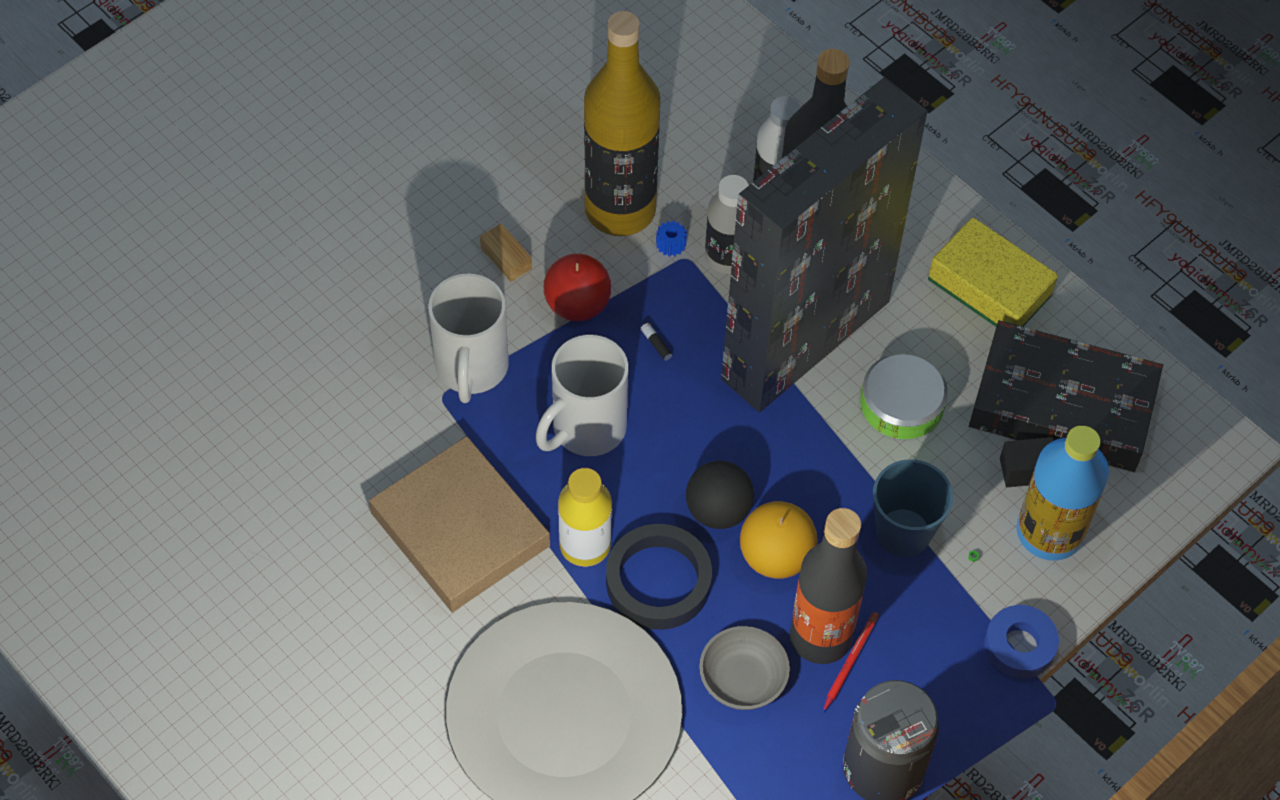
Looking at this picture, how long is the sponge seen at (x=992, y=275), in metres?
I make the sponge seen at (x=992, y=275) about 0.12 meters.
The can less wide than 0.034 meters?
No
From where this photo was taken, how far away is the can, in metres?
It's roughly 2.32 meters from the lens.
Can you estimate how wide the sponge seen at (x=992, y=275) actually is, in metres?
Looks like 0.08 meters.
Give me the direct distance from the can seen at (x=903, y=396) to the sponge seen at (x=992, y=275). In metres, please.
Around 0.17 meters, point to point.
